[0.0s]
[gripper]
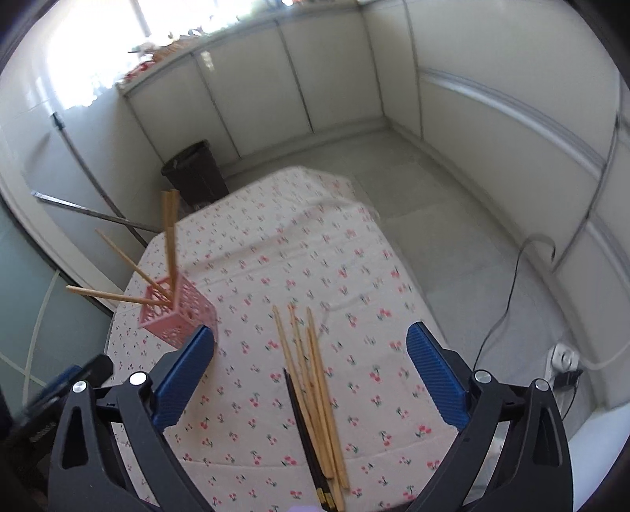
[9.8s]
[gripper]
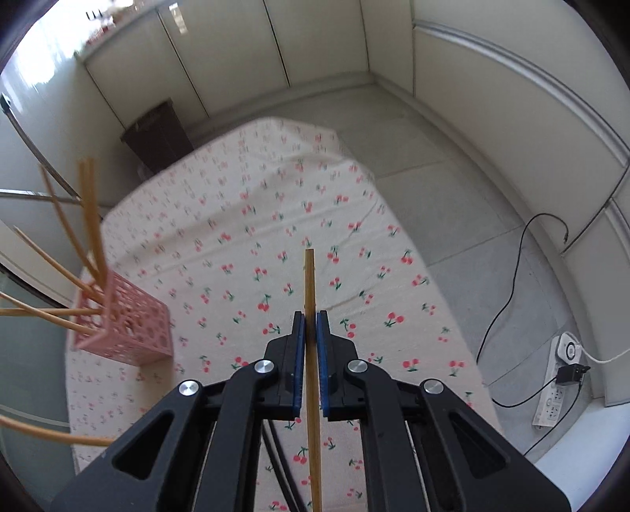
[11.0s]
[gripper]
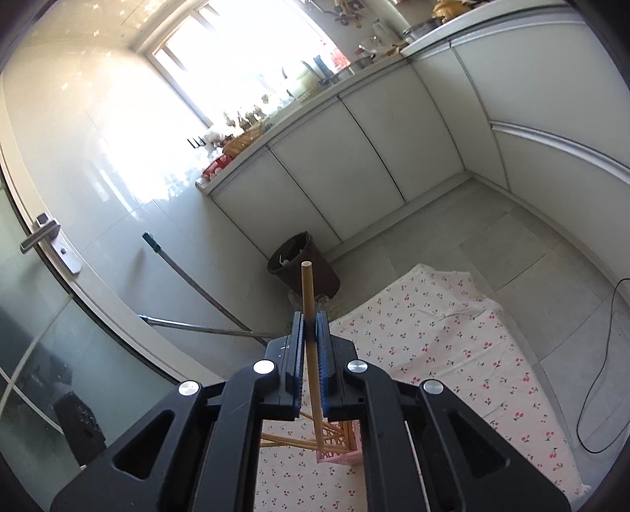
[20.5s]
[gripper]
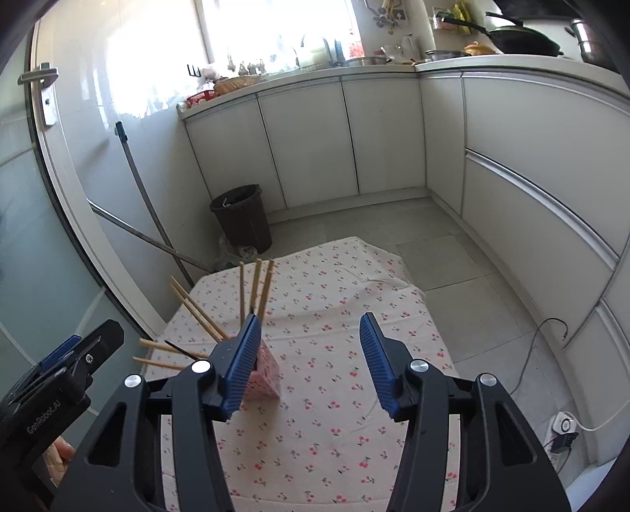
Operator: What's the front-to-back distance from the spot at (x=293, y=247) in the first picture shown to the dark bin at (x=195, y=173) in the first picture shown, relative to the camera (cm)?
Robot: 48.9 centimetres
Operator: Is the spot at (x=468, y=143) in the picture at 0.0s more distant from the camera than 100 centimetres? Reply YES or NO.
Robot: NO
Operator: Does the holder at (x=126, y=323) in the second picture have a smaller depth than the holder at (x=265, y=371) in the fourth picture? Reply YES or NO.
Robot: YES
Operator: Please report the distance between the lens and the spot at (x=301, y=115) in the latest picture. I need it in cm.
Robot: 99.8 centimetres
